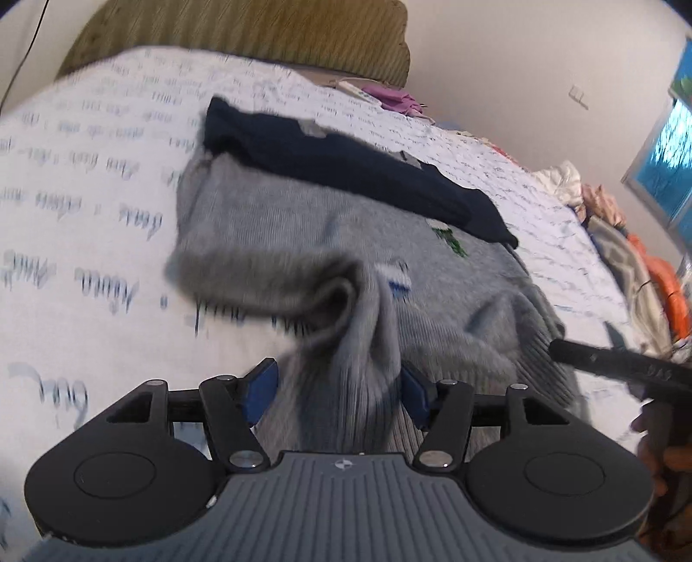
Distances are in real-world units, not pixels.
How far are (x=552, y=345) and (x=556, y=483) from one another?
173 millimetres

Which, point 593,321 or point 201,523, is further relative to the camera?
point 593,321

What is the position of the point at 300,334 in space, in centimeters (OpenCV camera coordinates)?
(-2.2, 2.3, 16.7)

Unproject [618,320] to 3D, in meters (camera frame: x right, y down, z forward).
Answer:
(0.542, 0.058, 0.455)

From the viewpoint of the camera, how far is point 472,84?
1.702 metres

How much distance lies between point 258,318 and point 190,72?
1.811ft

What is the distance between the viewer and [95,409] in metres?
0.098

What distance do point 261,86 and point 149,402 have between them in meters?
0.587

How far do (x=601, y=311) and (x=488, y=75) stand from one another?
195.5 cm

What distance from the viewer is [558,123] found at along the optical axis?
152.1cm

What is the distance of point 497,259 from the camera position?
1.140 feet

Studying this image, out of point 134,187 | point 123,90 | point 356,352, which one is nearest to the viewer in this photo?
point 356,352

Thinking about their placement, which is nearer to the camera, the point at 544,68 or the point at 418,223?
the point at 418,223

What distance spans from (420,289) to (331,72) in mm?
1419

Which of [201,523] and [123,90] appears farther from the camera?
[123,90]

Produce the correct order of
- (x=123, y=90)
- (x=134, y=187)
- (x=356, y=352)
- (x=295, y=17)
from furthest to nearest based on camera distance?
(x=295, y=17), (x=123, y=90), (x=134, y=187), (x=356, y=352)

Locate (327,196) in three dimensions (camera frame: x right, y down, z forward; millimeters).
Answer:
(-13, -85, 283)

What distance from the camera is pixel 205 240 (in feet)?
0.553

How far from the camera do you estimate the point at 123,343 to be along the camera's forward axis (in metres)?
0.123

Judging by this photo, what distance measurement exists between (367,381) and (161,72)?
1.978 feet

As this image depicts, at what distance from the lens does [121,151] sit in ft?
0.702

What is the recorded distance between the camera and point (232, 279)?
15.7cm

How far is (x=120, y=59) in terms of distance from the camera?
38.8cm
